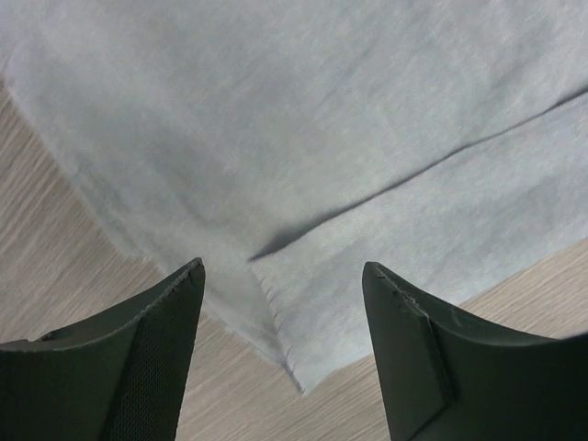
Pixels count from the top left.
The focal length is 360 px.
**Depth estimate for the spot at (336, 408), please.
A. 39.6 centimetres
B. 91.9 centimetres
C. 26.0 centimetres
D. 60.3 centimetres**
C

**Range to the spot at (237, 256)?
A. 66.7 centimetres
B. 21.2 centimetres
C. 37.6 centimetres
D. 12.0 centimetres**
B

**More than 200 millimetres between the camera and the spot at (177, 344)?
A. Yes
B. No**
B

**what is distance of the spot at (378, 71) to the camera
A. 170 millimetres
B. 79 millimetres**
A

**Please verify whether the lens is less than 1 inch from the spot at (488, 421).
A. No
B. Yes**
A

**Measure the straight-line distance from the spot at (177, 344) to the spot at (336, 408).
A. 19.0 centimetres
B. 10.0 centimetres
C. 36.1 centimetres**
A

